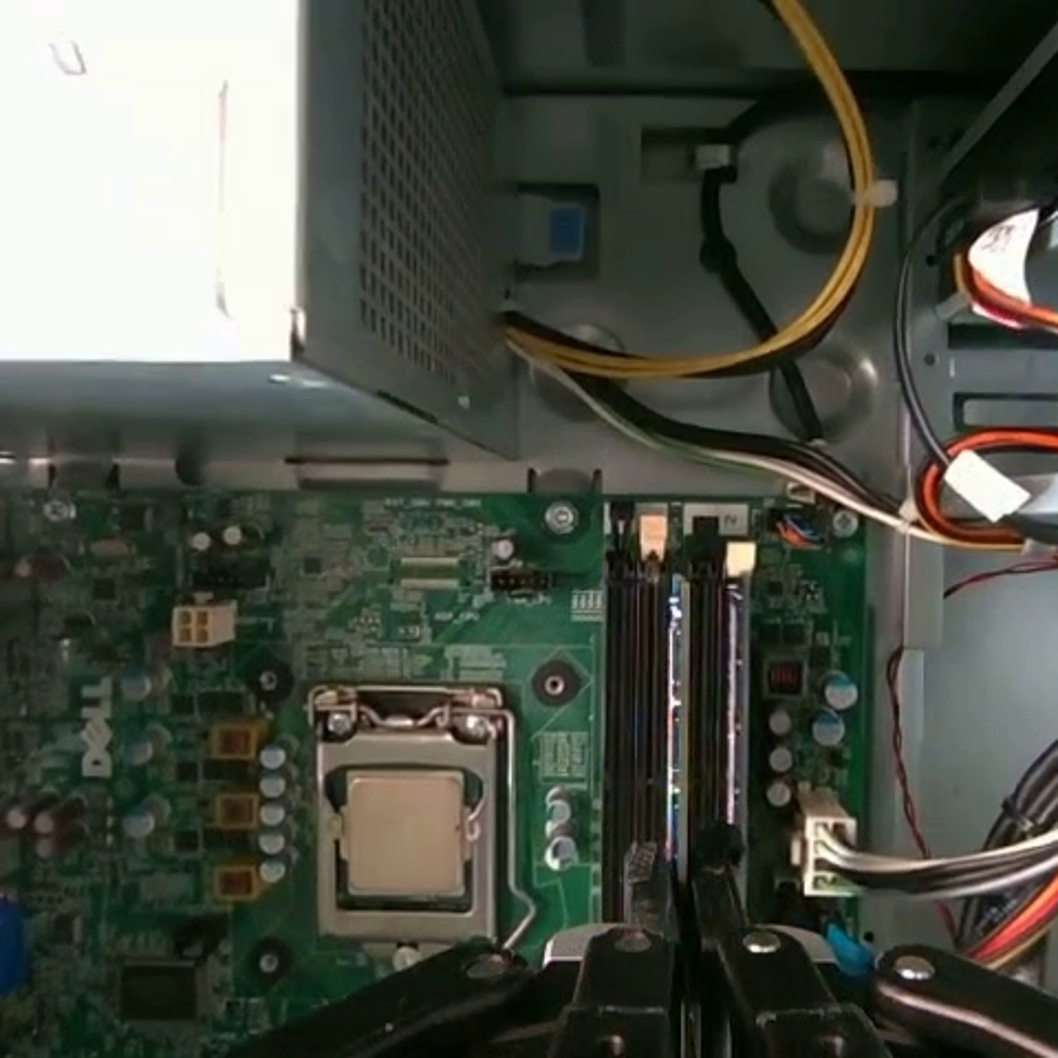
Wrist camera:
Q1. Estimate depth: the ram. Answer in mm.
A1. 204

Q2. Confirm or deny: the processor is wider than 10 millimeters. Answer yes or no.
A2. yes

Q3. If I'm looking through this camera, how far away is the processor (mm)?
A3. 222

